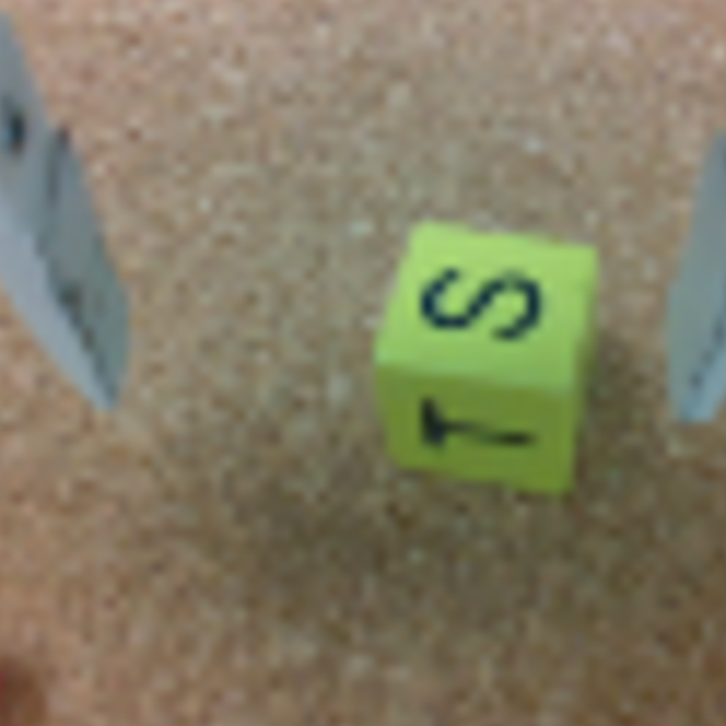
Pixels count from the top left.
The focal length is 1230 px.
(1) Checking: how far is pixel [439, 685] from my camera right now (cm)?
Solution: 21.5 centimetres
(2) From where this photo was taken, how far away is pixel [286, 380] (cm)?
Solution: 25.8 centimetres
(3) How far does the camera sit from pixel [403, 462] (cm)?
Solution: 24.1 centimetres
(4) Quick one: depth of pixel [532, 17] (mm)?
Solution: 319 millimetres
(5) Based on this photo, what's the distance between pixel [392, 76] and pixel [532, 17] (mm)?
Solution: 41 millimetres
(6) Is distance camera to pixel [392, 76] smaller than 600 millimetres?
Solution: yep
